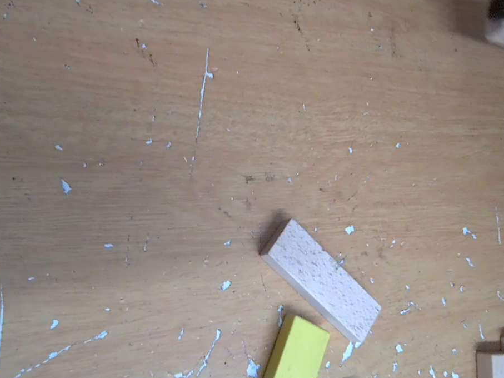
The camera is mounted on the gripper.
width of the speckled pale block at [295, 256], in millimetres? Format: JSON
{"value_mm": 32}

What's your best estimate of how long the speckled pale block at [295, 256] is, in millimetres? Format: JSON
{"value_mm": 91}

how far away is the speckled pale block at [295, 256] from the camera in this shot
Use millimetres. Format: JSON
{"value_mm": 242}

